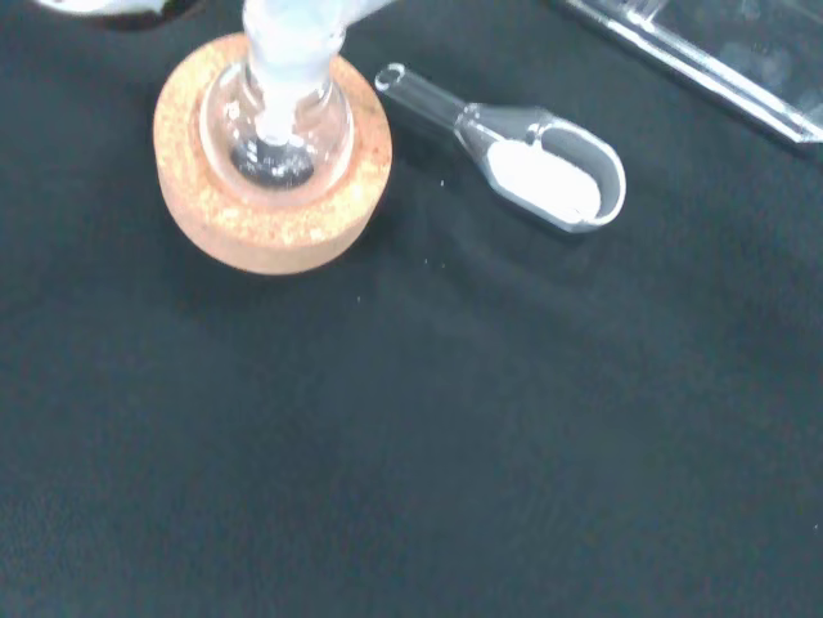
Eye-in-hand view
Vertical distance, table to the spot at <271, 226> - 28 mm
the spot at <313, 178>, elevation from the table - 30 mm
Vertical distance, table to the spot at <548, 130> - 21 mm
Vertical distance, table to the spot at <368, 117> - 29 mm
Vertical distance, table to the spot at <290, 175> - 31 mm
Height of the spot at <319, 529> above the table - 0 mm
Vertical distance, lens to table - 272 mm
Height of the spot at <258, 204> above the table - 28 mm
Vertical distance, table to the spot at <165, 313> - 0 mm
